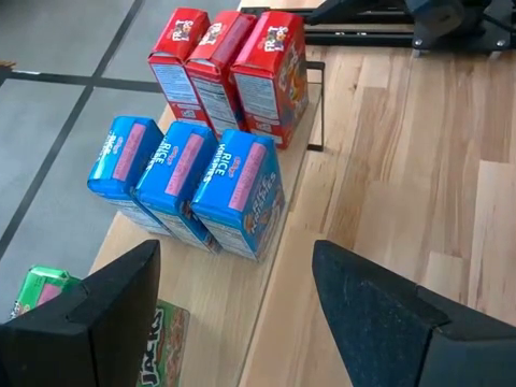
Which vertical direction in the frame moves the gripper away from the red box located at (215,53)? down
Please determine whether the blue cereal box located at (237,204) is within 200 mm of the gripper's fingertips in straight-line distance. yes
